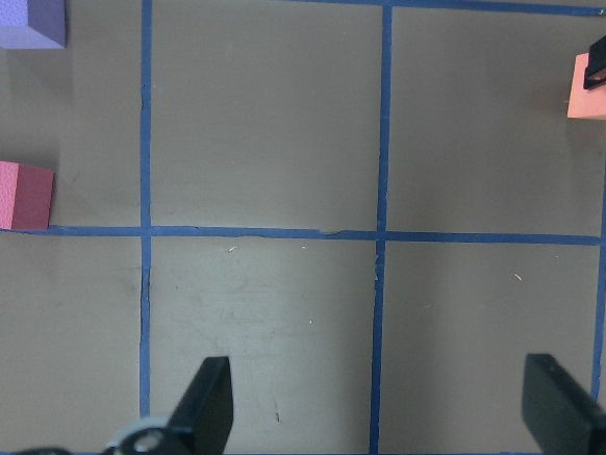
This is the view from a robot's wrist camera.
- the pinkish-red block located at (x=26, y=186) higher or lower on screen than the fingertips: Higher.
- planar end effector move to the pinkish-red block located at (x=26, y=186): 30.7 cm to the left, 3.5 cm up.
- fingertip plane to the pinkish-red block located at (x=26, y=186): 29.2 cm.
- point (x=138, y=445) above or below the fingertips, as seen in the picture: Below.
